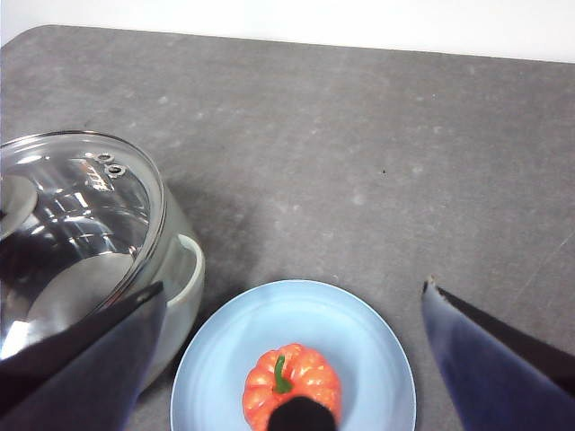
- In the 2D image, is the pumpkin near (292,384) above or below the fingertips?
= below
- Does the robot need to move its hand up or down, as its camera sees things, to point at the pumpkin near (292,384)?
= down
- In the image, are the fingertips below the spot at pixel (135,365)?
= no
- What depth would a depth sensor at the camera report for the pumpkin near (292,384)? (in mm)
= 307
